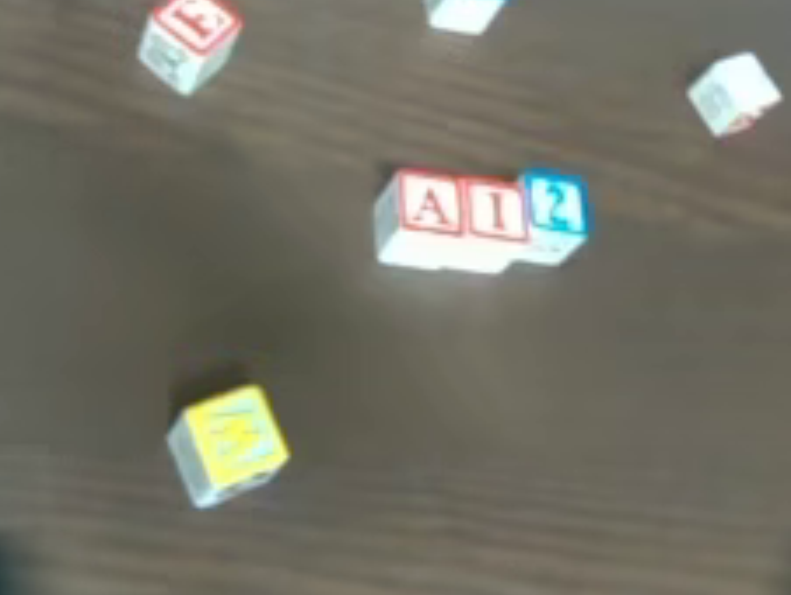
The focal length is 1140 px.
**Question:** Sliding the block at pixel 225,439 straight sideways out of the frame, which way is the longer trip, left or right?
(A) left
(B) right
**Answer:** (B) right

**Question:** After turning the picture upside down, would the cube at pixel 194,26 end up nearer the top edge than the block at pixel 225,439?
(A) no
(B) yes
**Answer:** (A) no

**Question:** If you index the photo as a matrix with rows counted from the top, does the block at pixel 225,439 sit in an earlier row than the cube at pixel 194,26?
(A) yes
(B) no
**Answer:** (B) no

